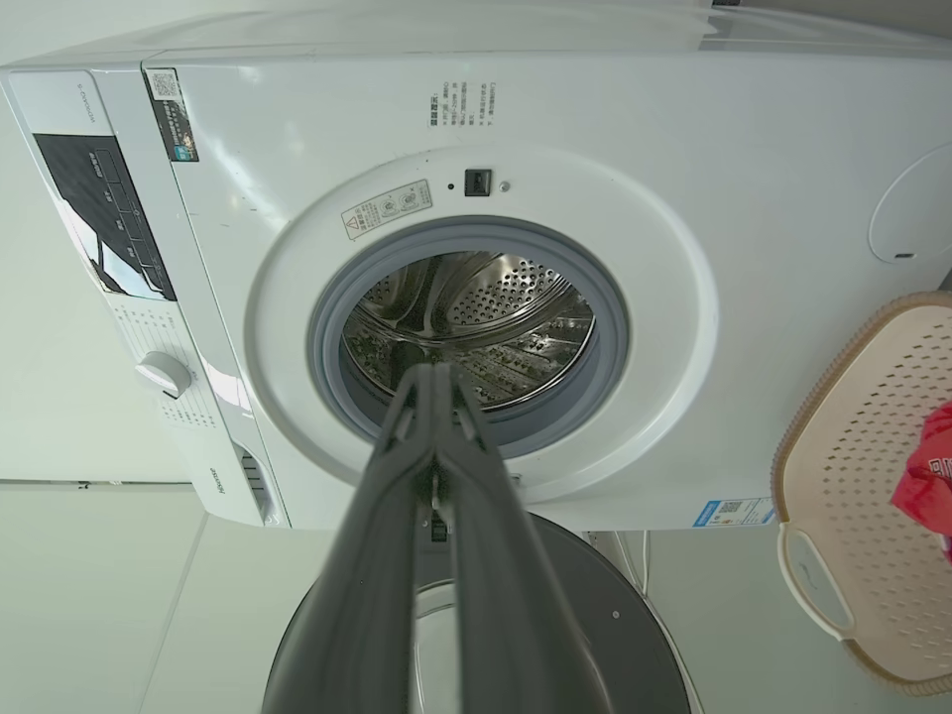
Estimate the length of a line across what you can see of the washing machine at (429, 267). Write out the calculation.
Physical size ~ 80.6 cm
Edges: (86, 267), (949, 267)
Size in pixels = 949 - 86 = 863 px
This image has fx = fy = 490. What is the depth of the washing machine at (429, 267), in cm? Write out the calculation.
Distance = focal length * physical size / size in pixels = 490 * 80.6 / 863 = 45.8 cm
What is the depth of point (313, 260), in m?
0.456
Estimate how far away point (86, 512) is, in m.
1.746
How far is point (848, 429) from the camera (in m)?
0.486
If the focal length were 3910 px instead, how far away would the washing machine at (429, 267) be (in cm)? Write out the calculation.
Distance = focal length * physical size / size in pixels = 3910 * 80.6 / 863 = 365.2 cm
